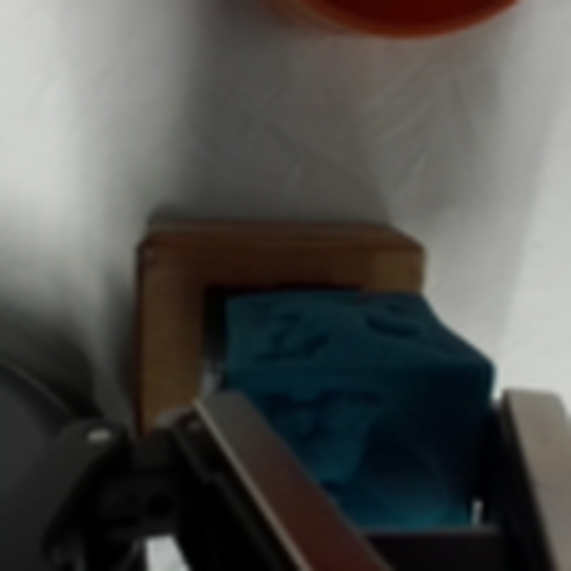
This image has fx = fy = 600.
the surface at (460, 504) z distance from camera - 5.2 in
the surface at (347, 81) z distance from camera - 8.2 in
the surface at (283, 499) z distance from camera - 3.3 in
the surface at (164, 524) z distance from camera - 4.2 in
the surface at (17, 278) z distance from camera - 8.1 in
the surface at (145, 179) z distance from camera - 8.1 in
